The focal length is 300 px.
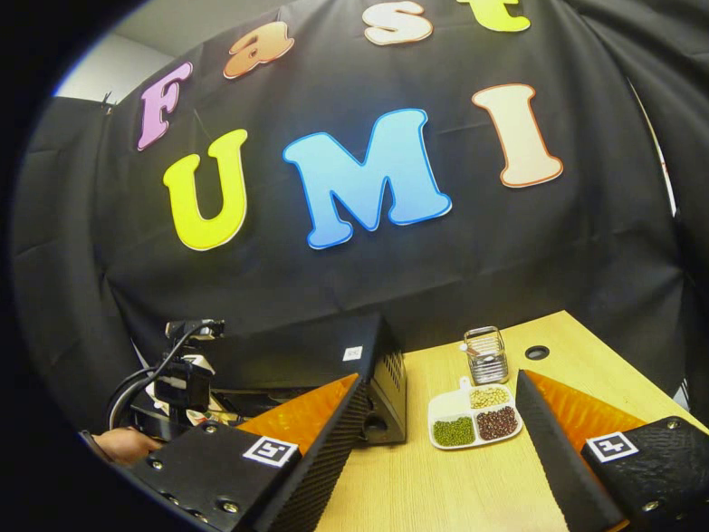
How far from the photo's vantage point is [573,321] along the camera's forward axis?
0.577 metres

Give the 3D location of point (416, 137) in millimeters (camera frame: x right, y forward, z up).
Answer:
(120, 571, 320)

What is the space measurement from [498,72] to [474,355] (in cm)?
73.5

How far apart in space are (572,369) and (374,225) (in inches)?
22.09

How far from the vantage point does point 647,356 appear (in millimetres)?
434

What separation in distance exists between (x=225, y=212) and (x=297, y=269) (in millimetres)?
260

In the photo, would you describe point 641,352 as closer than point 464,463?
No

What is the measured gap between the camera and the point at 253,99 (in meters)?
0.613

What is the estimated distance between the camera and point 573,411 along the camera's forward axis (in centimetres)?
7.7

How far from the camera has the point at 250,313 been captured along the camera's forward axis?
778 millimetres

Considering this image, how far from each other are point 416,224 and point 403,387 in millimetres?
400

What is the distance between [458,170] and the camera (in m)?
0.576

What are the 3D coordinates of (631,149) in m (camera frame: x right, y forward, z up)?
(0.638, 0.401, 0.328)

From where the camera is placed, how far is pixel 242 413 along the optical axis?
1.511 ft

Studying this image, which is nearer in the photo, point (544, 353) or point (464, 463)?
point (464, 463)

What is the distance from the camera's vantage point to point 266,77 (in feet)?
1.944

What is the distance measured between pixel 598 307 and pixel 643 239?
0.248 m

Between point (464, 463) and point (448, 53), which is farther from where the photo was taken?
point (448, 53)

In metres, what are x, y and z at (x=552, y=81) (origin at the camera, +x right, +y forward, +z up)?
(0.439, 0.444, 0.524)

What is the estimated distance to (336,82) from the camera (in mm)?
568

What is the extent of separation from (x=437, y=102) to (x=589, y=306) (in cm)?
71.3
